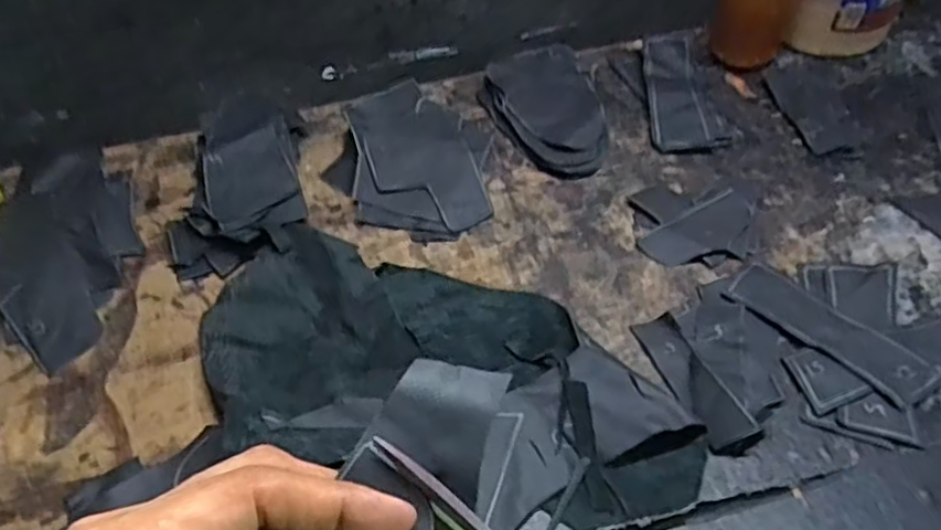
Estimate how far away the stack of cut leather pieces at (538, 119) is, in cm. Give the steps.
Endpoints: (517, 54), (589, 176)
True size ≈ 12.4 cm
Size in the image = √((589 - 517)² + (176 - 54)²) = 142 px
Focal length ≈ 770 px
Distance from the camera = focal length · true size / size in the image = 770 · 12.4 / 142 = 67.2 cm
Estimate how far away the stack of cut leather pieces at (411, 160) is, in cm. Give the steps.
Endpoints: (414, 81), (414, 236)
True size ≈ 12.9 cm
Size in the image = 236 - 81 = 155 px
Distance from the camera = focal length · true size / size in the image = 770 · 12.9 / 155 = 64.1 cm
